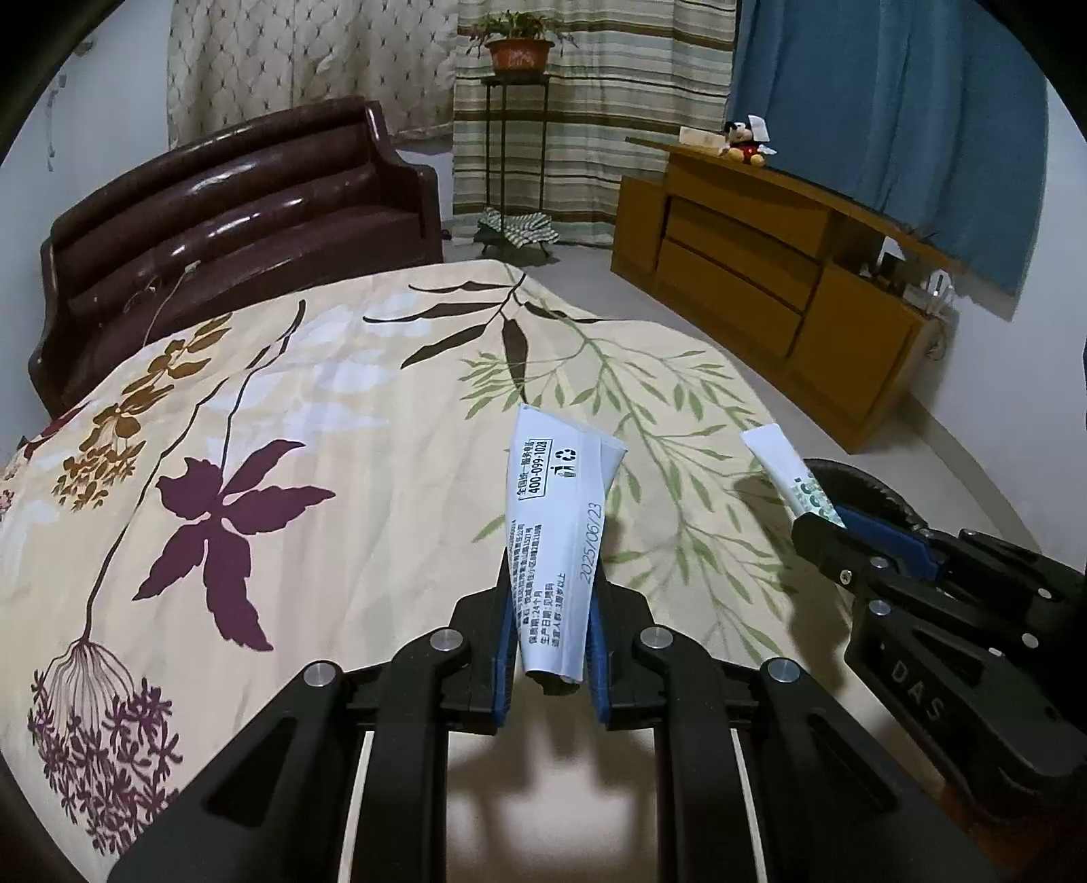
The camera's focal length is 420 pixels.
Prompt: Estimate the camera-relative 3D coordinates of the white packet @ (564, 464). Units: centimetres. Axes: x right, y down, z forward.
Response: 0.4, 0.2, 11.9

